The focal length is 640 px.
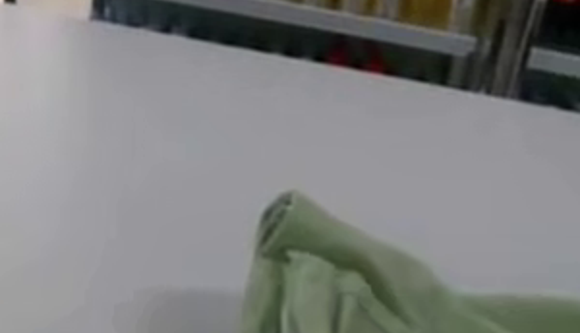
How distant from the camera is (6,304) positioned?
24.8cm

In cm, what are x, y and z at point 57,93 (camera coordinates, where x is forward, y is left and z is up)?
(45.3, 16.1, 4.9)

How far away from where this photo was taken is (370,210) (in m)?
0.362

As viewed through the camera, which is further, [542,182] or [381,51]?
[381,51]

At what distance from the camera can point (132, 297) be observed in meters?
0.264

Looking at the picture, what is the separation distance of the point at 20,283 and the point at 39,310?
0.064 feet

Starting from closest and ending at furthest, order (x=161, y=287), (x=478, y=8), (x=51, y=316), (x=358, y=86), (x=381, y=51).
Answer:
(x=51, y=316) → (x=161, y=287) → (x=358, y=86) → (x=478, y=8) → (x=381, y=51)

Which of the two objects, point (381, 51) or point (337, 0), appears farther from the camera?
point (381, 51)

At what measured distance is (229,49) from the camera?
2.017ft

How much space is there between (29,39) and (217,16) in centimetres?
101.8

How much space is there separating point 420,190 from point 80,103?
23.7 centimetres

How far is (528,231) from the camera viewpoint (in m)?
0.365

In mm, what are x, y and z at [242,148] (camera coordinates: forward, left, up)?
(418, 30, 11)

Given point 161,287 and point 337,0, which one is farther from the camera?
point 337,0

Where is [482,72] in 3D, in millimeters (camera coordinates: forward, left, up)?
(1231, -371, 178)

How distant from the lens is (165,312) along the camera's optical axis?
258mm

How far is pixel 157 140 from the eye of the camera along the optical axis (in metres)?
0.408

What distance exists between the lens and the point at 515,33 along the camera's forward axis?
3.847 feet

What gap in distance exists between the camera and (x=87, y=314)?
0.250 metres

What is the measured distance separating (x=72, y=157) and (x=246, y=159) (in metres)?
0.102

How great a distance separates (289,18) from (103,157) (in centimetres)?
95.6

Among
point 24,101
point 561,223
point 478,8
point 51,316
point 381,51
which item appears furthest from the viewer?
point 381,51

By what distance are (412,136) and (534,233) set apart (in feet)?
0.463
